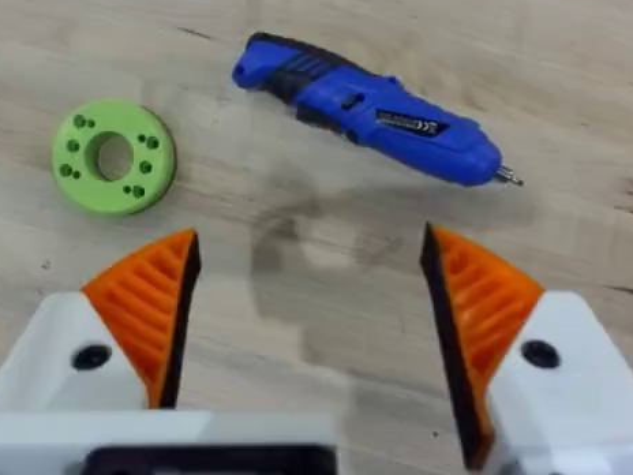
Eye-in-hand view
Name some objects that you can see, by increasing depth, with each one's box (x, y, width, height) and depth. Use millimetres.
- blue electric screwdriver: [233, 33, 291, 153]; 350 mm
- green plastic ring: [52, 100, 124, 114]; 375 mm

